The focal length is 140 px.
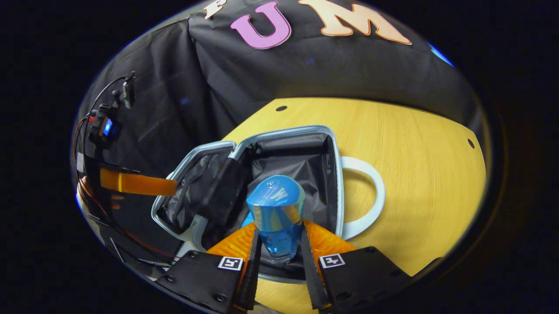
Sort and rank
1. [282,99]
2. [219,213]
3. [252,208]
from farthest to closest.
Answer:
[282,99] > [219,213] > [252,208]

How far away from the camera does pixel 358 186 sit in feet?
0.85

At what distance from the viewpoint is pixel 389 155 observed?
27.9cm

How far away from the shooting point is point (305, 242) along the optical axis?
95 millimetres

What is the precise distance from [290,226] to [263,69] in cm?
77.6

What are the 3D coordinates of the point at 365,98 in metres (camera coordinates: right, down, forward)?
(0.369, -0.304, 0.470)

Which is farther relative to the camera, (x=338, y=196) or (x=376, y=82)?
(x=376, y=82)

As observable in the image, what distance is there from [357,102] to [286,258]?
64.7 centimetres

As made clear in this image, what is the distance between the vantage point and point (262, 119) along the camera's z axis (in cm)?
62.9

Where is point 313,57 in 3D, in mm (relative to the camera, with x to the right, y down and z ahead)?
(140, -487, 421)

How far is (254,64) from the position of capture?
57.6 cm

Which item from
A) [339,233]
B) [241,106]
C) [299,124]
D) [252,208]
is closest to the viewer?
[252,208]

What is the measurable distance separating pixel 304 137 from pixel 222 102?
3.067 ft

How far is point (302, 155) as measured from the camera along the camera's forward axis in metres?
0.34

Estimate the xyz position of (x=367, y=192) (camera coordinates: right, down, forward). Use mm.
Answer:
(179, 74, 241)

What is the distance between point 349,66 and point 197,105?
940mm

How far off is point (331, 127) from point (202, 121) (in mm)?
863

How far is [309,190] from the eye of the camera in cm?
27.2

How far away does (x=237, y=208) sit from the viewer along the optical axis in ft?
0.95

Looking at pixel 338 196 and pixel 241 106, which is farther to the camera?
pixel 241 106

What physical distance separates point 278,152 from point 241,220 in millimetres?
206

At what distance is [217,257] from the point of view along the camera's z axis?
6.3 centimetres

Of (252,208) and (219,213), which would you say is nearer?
(252,208)
